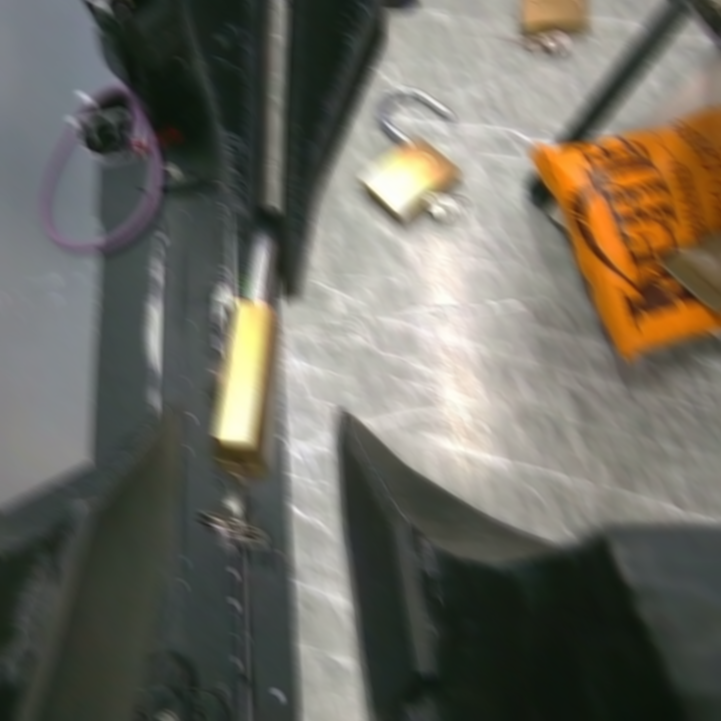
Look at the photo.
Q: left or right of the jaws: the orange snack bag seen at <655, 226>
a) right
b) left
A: a
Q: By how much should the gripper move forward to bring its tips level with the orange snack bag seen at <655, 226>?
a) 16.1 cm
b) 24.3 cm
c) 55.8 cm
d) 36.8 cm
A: b
